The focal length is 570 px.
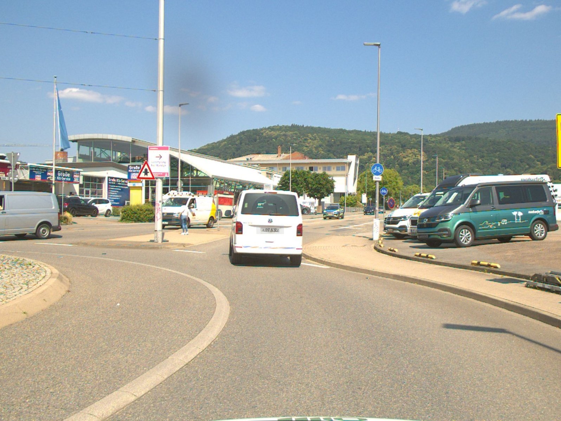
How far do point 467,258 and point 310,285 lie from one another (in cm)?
555

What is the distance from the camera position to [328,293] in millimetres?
10274

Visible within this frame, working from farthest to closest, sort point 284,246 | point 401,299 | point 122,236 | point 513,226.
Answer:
point 122,236 → point 513,226 → point 284,246 → point 401,299

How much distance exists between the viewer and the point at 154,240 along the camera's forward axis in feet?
82.8

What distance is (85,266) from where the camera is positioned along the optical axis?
13.0 m

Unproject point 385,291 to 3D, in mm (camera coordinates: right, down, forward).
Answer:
(1988, 1464, 10674)

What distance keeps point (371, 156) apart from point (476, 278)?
52.3 feet

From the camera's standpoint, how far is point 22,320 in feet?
22.8

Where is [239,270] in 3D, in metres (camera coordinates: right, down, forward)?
(-0.98, 1.38, 13.63)

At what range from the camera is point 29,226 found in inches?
949

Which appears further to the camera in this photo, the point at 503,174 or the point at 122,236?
the point at 122,236

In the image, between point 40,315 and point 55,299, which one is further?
point 55,299

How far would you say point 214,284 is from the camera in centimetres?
1080

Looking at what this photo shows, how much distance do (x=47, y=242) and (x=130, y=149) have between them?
5497 cm

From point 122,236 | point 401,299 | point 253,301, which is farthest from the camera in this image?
point 122,236

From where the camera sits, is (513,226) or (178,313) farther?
(513,226)

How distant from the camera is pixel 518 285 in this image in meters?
10.7

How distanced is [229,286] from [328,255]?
7.40m

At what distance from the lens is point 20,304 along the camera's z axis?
285 inches

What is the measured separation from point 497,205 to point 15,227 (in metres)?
18.7

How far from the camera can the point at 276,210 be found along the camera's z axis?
47.7ft

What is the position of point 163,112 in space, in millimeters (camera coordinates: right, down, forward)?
(-4735, -3766, 23016)

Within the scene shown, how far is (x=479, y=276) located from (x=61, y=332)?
890cm
